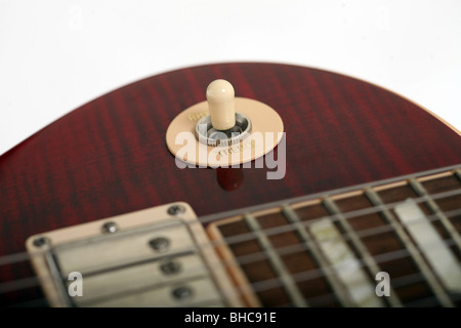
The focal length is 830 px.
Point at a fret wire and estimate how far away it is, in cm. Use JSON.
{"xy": [411, 249], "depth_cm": 22.3}
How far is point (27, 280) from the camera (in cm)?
22.2
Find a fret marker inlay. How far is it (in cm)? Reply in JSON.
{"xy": [344, 263], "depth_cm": 21.8}
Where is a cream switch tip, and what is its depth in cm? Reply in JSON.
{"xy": [221, 105], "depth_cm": 25.5}
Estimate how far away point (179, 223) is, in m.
0.230
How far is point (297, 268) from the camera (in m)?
0.219
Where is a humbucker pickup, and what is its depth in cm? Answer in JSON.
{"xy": [133, 262], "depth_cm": 22.0}
